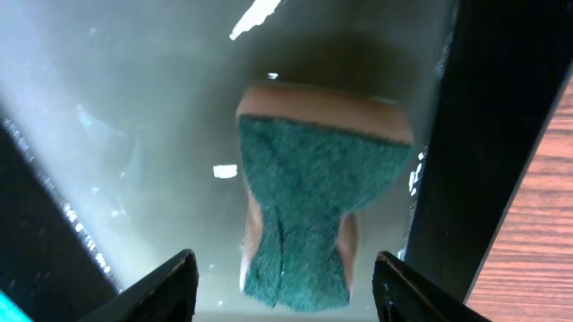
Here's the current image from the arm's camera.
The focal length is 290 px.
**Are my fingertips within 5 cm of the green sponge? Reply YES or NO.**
YES

